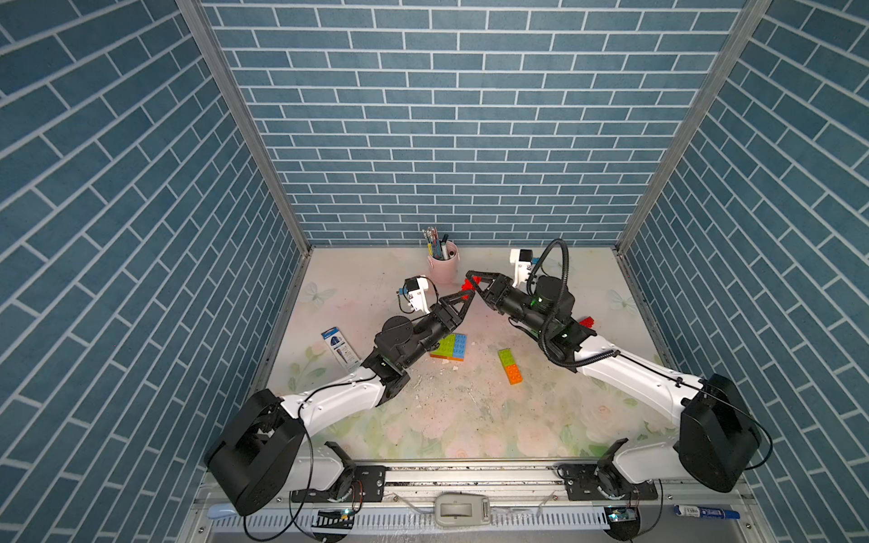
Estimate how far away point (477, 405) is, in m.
0.871
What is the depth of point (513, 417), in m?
0.854
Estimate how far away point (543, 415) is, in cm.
85.5
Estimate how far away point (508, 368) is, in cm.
92.2
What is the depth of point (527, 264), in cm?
70.7
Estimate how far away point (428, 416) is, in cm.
85.3
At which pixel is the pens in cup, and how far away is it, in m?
(436, 247), 1.036 m
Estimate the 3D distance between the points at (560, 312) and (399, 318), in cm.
28.5
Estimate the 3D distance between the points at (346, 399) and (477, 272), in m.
0.359
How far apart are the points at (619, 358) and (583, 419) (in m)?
0.393
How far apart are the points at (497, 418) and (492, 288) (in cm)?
37.7
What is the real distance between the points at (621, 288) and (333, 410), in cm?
99.0
